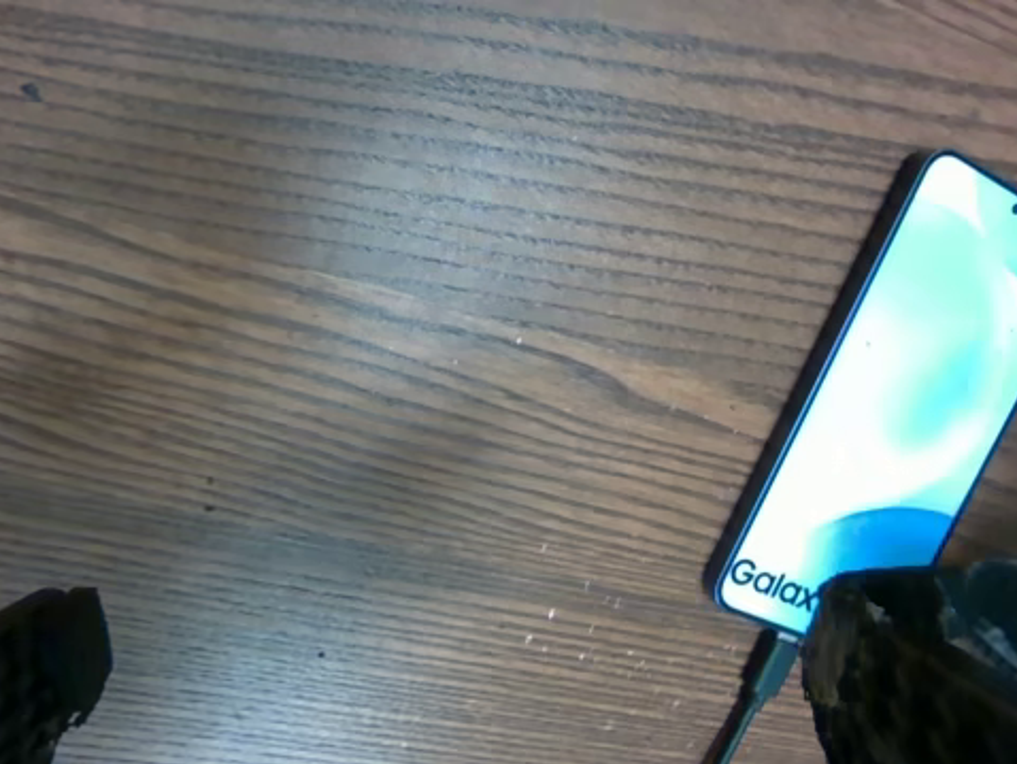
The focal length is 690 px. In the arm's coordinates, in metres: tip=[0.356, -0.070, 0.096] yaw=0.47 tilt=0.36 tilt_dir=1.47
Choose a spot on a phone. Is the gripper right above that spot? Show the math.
Phone: at (969, 273)
Where the gripper would land: (347, 446)
Offset right in the picture ~ 0.194 m
Offset up in the picture ~ 0.052 m
Picture right, in the arm's axes = (cos(yaw), sin(yaw)) = (cos(0.47), sin(0.47)) = (0.892, 0.453)
Picture up, in the arm's axes = (-sin(yaw), cos(yaw)) = (-0.453, 0.892)
Move = offset right * picture right + offset up * picture up = 0.194 * (0.892, 0.453) + 0.052 * (-0.453, 0.892) = (0.149, 0.134) m
Goal = tip + move = (0.356, -0.070) + (0.149, 0.134) = (0.505, 0.064) m
Distance to move = sqrt(0.149**2 + 0.134**2) = 0.200 m
Lined up (within 0.02 m)? 0.200 >= 0.02, so no
